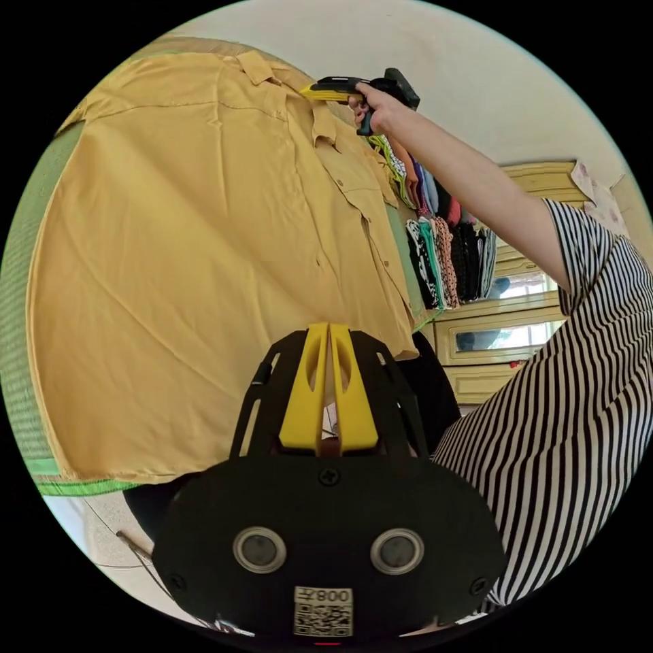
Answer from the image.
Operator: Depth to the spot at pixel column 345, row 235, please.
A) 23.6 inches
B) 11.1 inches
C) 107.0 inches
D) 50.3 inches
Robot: B
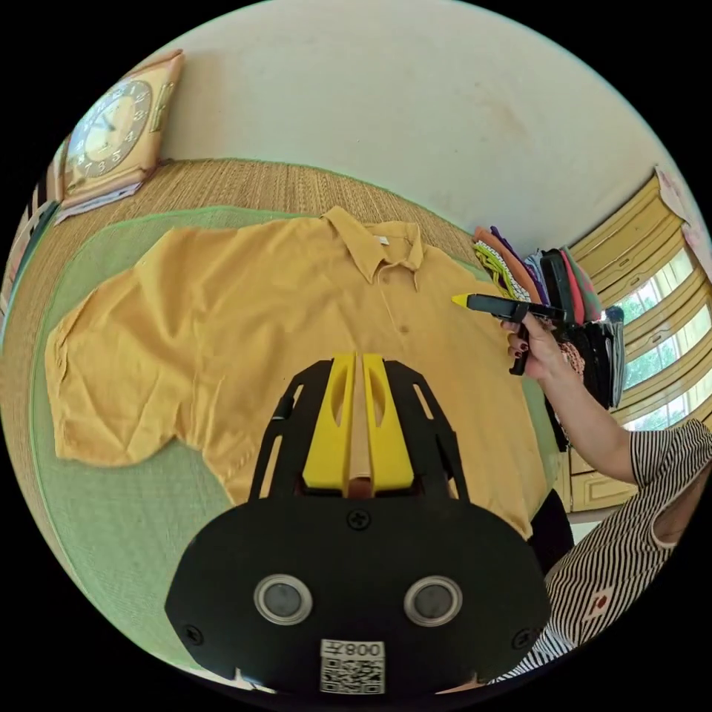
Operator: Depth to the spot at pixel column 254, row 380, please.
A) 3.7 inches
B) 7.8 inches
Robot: B
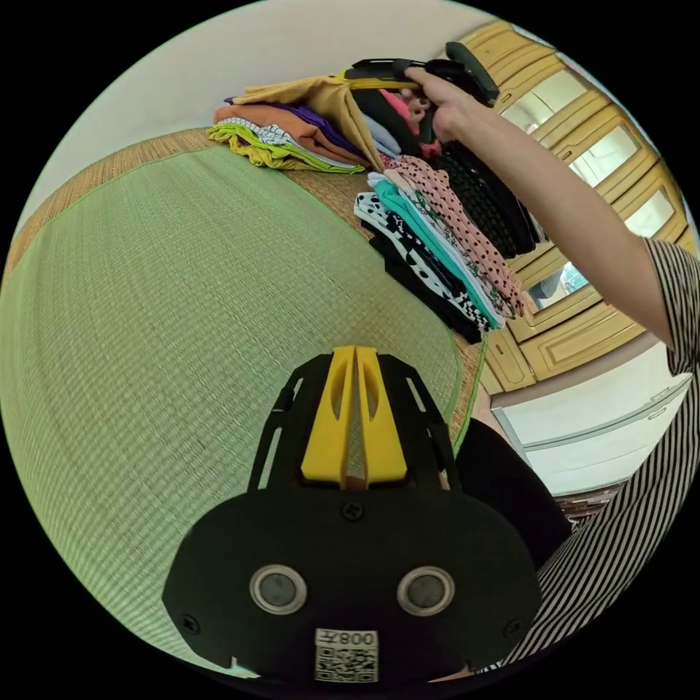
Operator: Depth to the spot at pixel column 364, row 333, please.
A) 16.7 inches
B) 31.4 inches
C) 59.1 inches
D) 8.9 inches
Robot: D
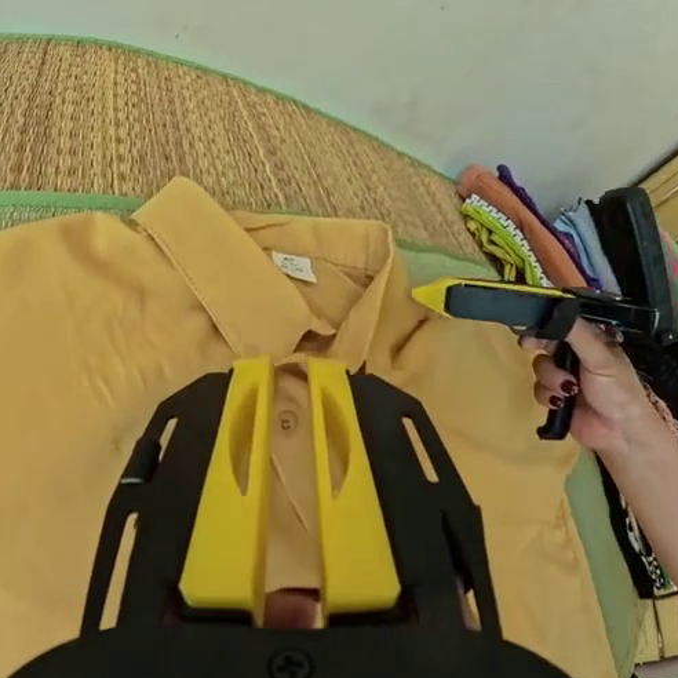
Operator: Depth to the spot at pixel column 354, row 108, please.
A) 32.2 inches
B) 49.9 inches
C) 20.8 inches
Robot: C
